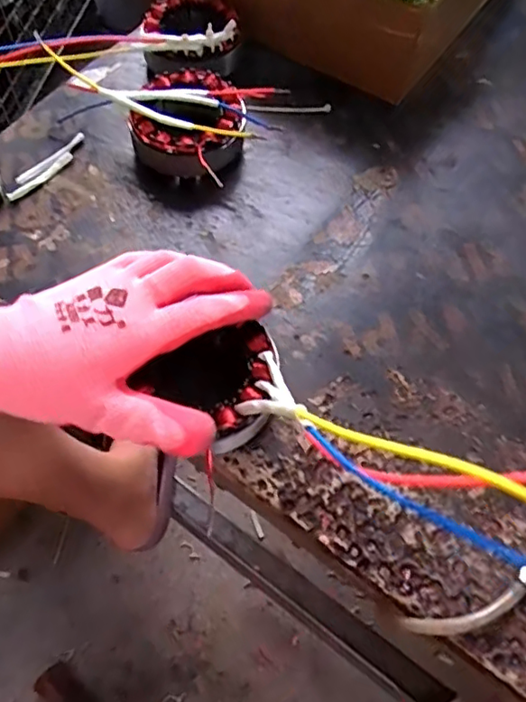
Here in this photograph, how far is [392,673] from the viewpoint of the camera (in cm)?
65.7

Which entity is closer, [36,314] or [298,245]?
[36,314]

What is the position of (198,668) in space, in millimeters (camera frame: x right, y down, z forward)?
(-87, 405, 791)

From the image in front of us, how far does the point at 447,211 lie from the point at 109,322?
0.888 feet

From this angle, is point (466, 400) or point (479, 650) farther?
point (466, 400)

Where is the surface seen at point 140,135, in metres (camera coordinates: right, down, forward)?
(-0.089, -0.156, 0.404)

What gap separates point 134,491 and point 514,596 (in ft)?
1.359

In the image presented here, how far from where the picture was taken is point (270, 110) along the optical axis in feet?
1.514

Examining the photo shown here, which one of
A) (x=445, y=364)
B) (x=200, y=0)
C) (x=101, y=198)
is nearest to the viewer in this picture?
(x=445, y=364)

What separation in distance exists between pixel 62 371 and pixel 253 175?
0.231m

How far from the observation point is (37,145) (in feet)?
1.437

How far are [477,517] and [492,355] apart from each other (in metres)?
0.101

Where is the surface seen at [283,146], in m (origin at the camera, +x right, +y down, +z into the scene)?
(0.016, -0.163, 0.453)

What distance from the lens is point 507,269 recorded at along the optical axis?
0.413 metres

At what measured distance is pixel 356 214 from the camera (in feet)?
1.397

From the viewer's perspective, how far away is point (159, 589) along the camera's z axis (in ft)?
2.717

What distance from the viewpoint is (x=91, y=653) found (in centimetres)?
79.0

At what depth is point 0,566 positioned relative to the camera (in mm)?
837

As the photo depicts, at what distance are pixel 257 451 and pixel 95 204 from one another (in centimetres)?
21.7

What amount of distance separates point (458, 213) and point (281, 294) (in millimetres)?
149

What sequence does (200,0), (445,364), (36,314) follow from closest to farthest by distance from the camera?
(36,314) → (445,364) → (200,0)

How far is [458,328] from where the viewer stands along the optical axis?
0.391 metres
